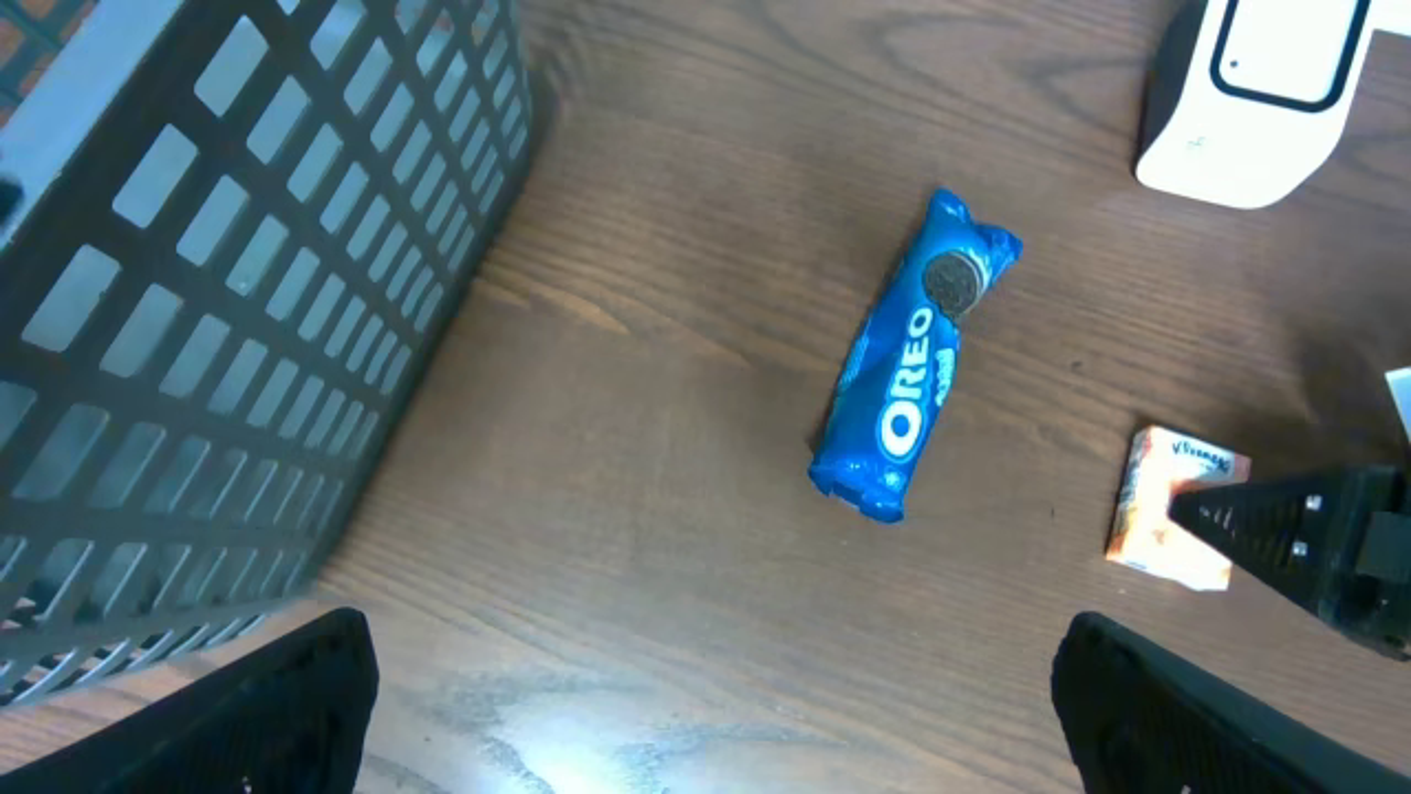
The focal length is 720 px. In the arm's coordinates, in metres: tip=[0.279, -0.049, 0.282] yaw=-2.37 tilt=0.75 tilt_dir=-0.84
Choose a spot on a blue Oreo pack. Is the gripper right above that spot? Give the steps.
Blue Oreo pack: at (898, 373)
Spot straight below the gripper: (688, 622)
Gap right in the picture ≈ 0.110 m
Gap up in the picture ≈ 0.129 m
Picture right, in the arm's axes = (cos(yaw), sin(yaw)) = (cos(-2.37), sin(-2.37)) = (-0.717, -0.697)
Picture up, in the arm's axes = (-sin(yaw), cos(yaw)) = (0.697, -0.717)
Move = gap right × picture right + gap up × picture up = 0.110 × (-0.717, -0.697) + 0.129 × (0.697, -0.717) = (0.011, -0.169) m
Goal = tip + move = (0.279, -0.049) + (0.011, -0.169) = (0.290, -0.218) m
Length of the move = √(0.011² + (-0.169)²) = 0.169 m
Lined up (within 0.02 m)? 0.169 ≥ 0.02, so no
